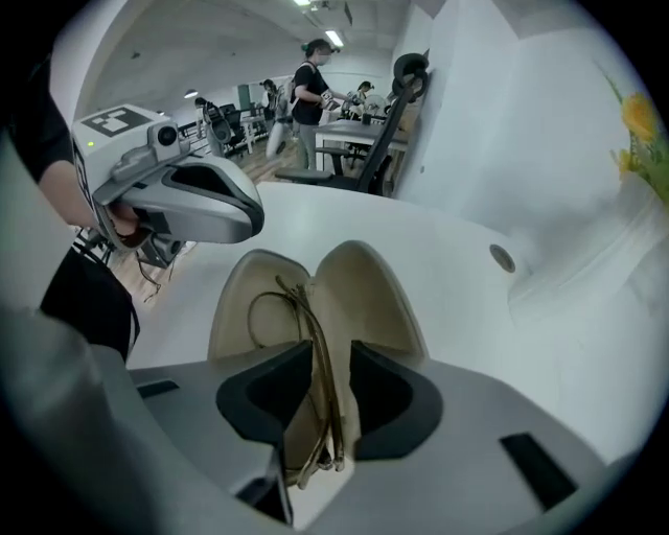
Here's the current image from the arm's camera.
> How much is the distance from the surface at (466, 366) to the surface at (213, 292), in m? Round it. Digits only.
0.30
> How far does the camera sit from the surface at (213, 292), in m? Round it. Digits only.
0.16
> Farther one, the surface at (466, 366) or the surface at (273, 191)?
surface at (273, 191)
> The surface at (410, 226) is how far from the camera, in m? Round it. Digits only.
0.25
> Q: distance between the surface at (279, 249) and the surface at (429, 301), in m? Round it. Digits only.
0.20
